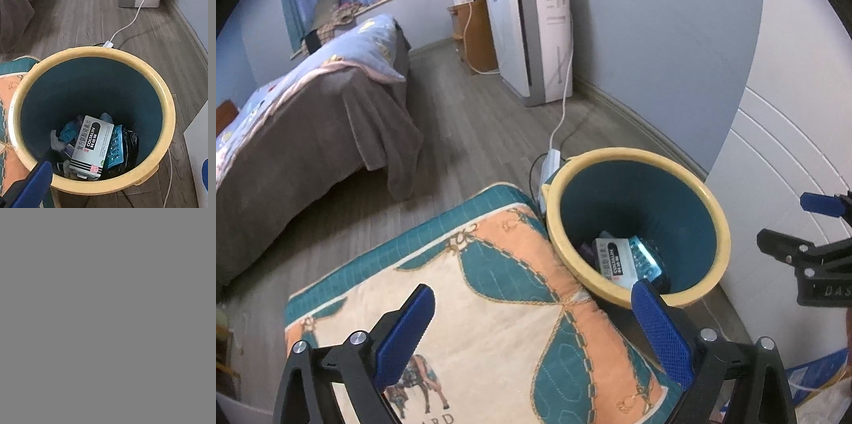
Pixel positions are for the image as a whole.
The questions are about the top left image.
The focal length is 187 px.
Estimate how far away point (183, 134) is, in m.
0.55
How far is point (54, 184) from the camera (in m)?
0.20
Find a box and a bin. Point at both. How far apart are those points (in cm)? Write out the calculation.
Box: at (92, 147), depth ~ 39.4 cm
Bin: at (169, 106), depth ~ 28.5 cm
Difference across the image ~ 16.5 cm
Depth difference = 39.4 - 28.5 = 10.9 cm
Straight-line distance = sqrt(difference across the image**2 + depth difference**2) = sqrt(16.5**2 + 10.9**2) = 19.8 cm
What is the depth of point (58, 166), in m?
0.40
